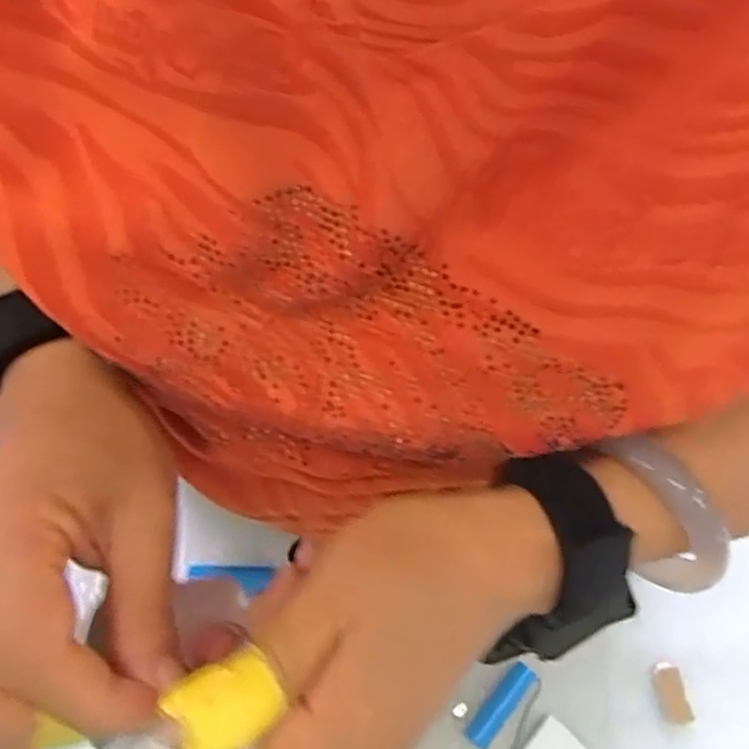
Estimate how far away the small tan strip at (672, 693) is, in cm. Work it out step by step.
Endpoints: (661, 661), (680, 726)
Real size ≈ 3.8 cm
Size in pixels = √((680 - 661)² + (726 - 661)²) = 68 px
Focal length ≈ 760 px
Distance = focal length · real size / size in pixels = 760 · 3.8 / 68 = 42.5 cm
